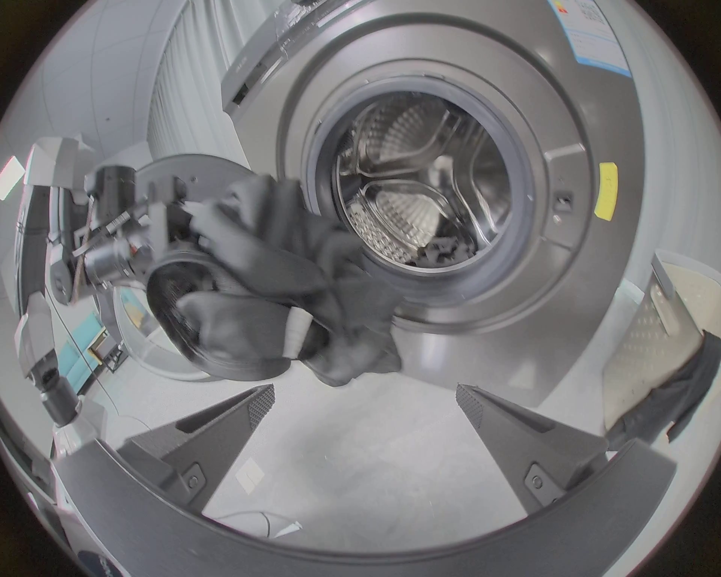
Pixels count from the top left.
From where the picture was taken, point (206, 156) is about 0.224 m away.
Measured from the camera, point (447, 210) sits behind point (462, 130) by 0.145 m.
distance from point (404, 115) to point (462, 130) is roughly 0.157 m
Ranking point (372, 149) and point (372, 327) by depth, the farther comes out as point (372, 149).
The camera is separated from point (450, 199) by 0.445 m.
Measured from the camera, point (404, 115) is 0.390 m away.
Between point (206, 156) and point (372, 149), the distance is 0.434 m.
